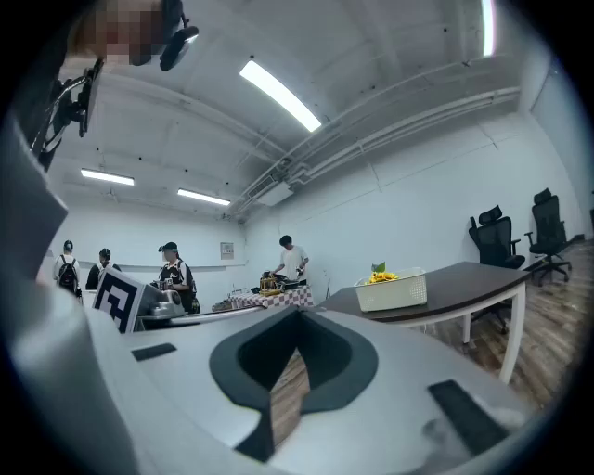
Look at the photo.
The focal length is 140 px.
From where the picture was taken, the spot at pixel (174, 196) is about 2.90 metres away.
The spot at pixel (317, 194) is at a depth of 2.98 metres.
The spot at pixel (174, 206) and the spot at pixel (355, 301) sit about 4.66 metres from each other.
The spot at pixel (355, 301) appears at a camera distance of 0.82 metres.
